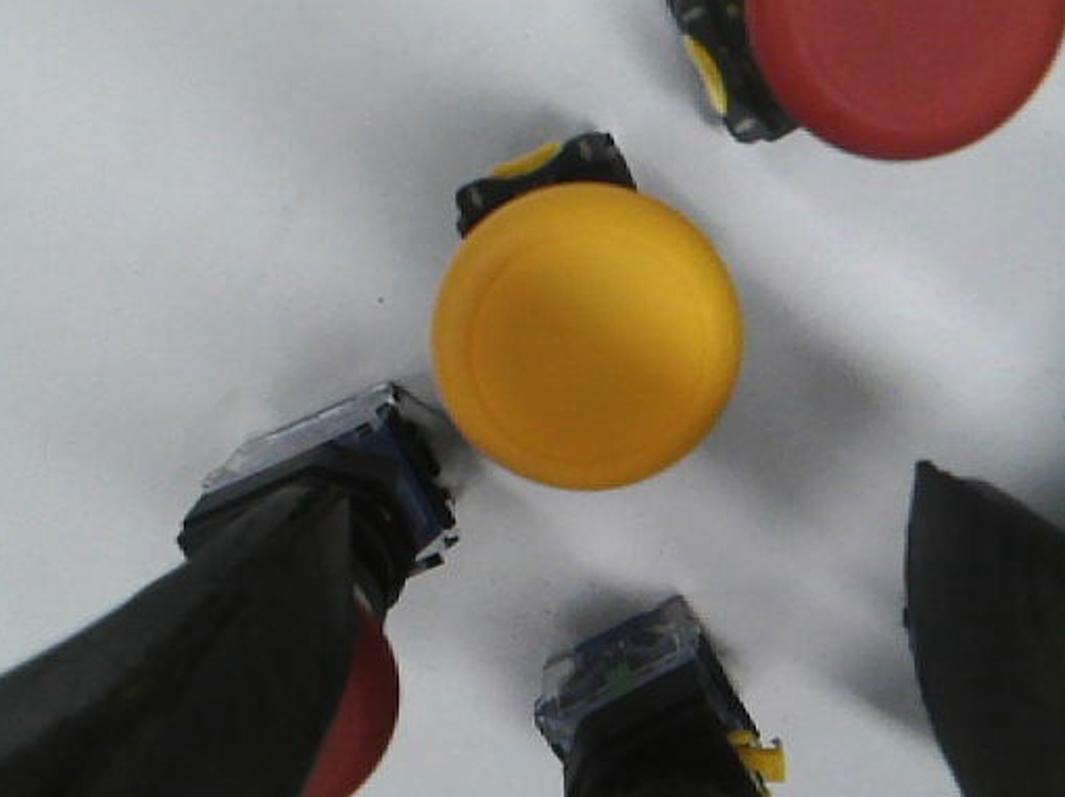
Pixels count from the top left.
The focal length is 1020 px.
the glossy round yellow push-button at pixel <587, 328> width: 3.8 cm.
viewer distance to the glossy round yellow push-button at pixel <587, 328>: 12.4 cm.
